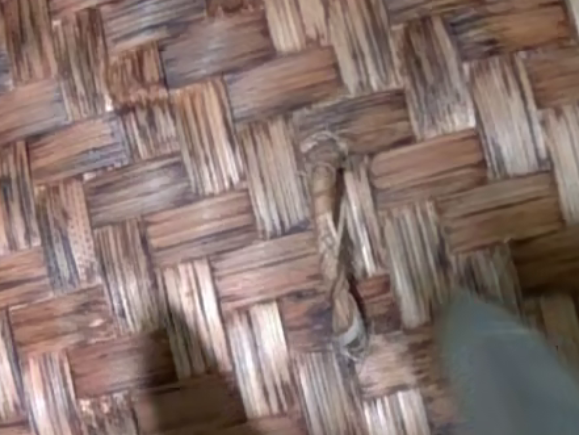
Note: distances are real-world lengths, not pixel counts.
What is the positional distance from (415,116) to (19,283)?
9.8 cm

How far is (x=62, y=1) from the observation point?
204 mm

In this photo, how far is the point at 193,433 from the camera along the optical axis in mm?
188

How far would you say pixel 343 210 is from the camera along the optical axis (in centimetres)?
19.3

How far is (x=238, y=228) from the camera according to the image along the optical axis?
7.61 inches

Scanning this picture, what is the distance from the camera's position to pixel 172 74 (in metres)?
0.20

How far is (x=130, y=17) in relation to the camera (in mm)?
202

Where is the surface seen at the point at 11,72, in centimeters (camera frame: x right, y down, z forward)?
(-6.7, -3.5, 20.2)

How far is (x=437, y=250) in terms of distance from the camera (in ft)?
0.63

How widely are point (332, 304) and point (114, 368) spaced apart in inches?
2.03

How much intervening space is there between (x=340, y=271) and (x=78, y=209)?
0.06 metres

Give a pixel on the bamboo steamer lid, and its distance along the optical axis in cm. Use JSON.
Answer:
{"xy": [374, 237], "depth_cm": 19.2}

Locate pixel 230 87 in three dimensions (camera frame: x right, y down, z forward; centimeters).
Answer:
(-1.4, -2.9, 19.8)

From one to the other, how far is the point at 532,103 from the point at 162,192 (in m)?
0.08

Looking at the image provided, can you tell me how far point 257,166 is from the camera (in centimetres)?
19.5
